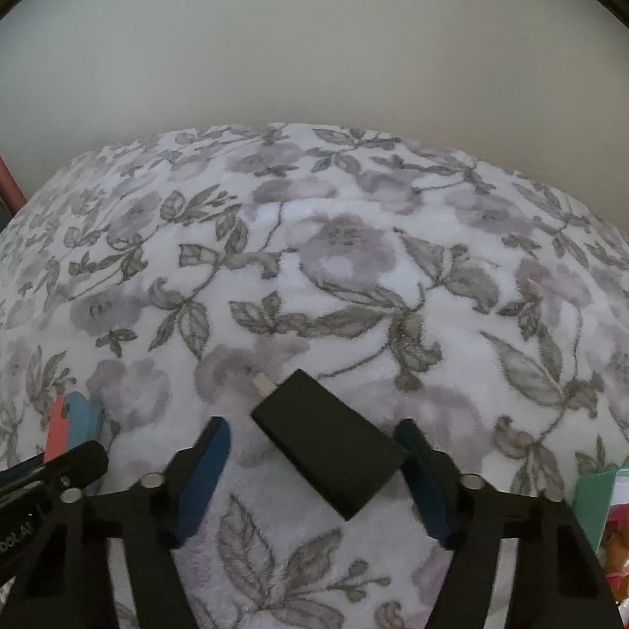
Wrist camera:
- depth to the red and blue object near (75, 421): 11.7 cm
